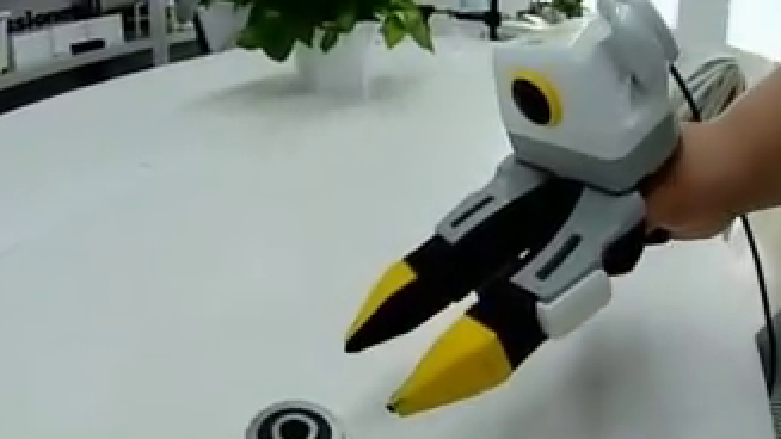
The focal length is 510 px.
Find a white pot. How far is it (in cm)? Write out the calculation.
Position in the image: (342, 70)
Endpoints: (297, 60), (369, 60)
Span in the image = 369 - 297 = 72 px
True span ≈ 12.3 cm
Distance = focal length · true span / span in the image = 510 · 12.3 / 72 = 87.1 cm
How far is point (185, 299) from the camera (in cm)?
32.2
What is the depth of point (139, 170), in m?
0.53
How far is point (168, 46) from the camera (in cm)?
245.3
